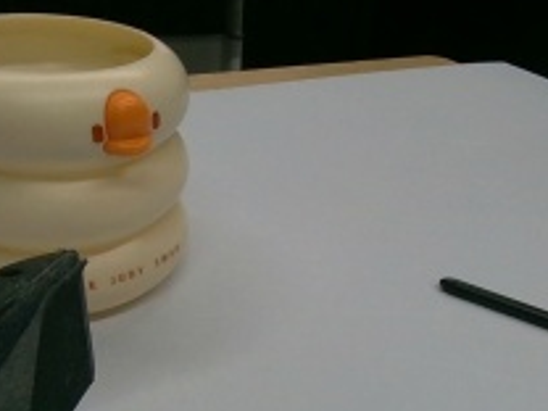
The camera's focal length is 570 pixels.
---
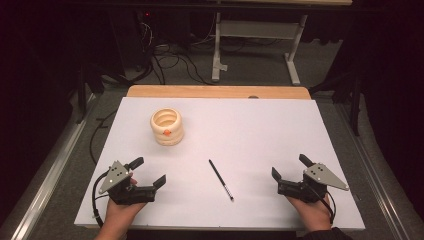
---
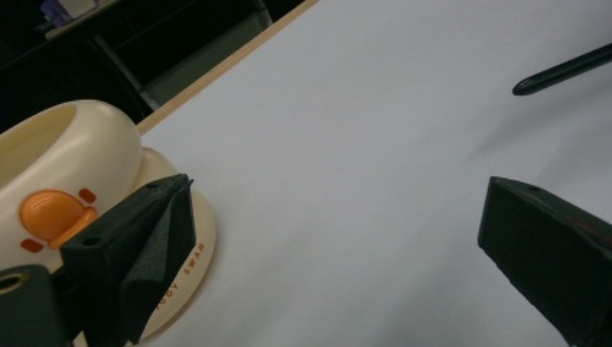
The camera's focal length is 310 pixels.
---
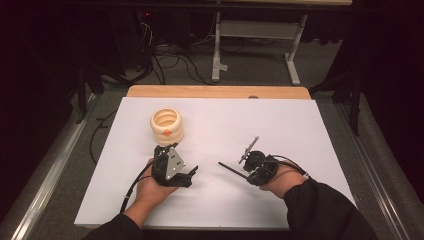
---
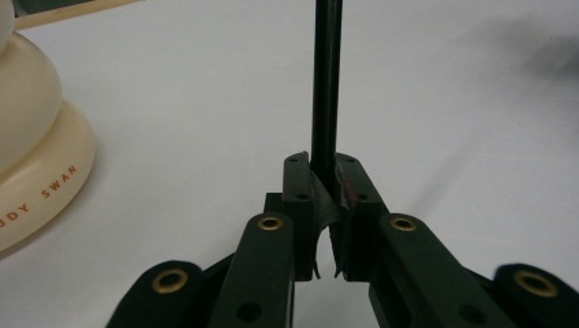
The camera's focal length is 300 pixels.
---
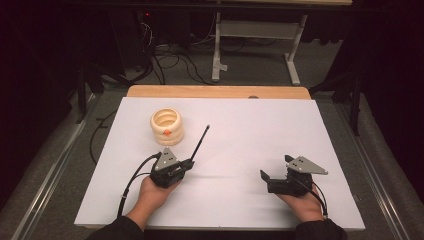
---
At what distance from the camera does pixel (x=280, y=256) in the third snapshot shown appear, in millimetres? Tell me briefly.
Pixel (x=280, y=256) in the third snapshot shown sits about 168 mm away.

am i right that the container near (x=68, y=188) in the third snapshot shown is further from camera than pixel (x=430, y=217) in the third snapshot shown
no

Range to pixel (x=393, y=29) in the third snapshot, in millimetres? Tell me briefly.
Maybe 300 mm.

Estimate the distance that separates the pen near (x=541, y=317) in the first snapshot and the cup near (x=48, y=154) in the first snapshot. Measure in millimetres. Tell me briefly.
~220 mm

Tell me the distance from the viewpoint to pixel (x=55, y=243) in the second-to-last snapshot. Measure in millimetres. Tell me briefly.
128 mm.

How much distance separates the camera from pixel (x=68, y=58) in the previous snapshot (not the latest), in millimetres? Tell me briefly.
Maybe 236 mm.

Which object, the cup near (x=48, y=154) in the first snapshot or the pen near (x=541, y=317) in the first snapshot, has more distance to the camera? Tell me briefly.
Farther: the pen

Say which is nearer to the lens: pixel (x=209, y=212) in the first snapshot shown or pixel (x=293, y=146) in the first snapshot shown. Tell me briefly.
Looks like pixel (x=209, y=212) in the first snapshot shown.

